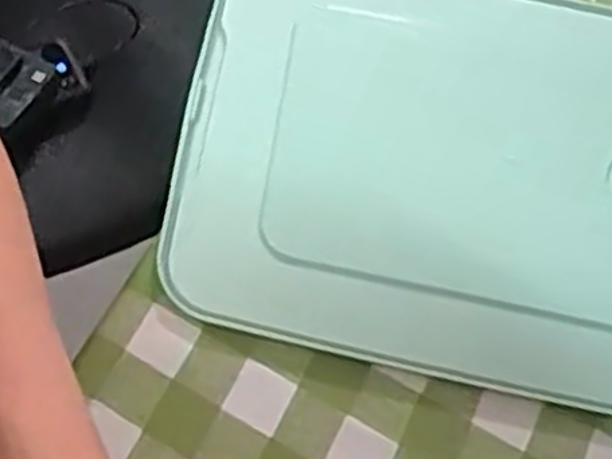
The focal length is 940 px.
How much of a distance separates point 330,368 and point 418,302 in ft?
0.17

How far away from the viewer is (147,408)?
1.287ft

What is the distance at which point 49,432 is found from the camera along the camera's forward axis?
0.880ft

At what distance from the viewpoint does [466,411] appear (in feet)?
1.38

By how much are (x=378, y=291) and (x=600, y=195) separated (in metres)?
0.12

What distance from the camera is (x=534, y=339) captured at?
1.426 ft

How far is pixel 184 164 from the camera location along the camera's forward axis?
0.44 metres

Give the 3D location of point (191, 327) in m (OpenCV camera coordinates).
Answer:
(-0.051, 0.042, 0.408)

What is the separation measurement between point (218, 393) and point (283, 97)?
0.497 feet

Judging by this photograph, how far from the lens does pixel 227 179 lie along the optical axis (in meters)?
0.44

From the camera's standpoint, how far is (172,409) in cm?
39.4

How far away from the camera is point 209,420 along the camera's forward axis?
39.5 centimetres

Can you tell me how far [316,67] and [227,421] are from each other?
0.18 m

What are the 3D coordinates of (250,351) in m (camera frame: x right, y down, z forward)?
(-0.025, 0.052, 0.409)

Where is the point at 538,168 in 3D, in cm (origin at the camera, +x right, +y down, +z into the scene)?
(10.8, -3.0, 46.8)

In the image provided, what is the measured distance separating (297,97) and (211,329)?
0.419 ft

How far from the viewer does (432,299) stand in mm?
430
